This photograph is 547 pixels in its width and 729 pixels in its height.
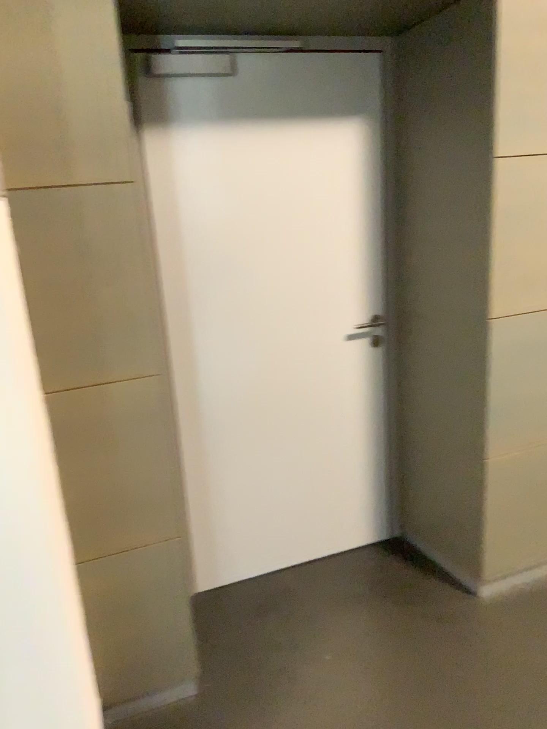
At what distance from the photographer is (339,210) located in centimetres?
225

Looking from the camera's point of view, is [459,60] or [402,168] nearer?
[459,60]

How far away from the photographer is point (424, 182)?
2203mm

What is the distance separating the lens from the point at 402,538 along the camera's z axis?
8.82 ft

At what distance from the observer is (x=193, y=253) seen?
211 cm

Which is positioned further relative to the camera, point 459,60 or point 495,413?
point 495,413

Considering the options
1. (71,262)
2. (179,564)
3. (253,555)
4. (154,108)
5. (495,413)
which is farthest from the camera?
(253,555)

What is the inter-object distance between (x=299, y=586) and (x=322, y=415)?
69cm

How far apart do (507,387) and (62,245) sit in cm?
150

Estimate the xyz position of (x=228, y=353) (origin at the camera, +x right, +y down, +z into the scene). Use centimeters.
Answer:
(-16, -1, 224)

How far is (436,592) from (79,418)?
1553mm

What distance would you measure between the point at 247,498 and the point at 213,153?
1.31 m

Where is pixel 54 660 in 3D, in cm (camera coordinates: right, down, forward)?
(-46, 64, 129)

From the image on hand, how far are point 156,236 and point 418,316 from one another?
3.43 ft

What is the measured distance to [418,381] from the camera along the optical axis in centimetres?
244

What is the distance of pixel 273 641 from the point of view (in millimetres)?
2154

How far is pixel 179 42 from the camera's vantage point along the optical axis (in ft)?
6.26

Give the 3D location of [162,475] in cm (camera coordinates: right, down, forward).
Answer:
(-31, 34, 173)

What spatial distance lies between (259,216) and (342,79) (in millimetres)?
558

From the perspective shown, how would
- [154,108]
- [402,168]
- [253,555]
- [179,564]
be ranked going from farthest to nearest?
[253,555]
[402,168]
[154,108]
[179,564]

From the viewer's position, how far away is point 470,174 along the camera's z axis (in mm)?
1989

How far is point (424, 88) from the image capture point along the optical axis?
2.11 meters

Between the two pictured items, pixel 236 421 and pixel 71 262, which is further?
pixel 236 421
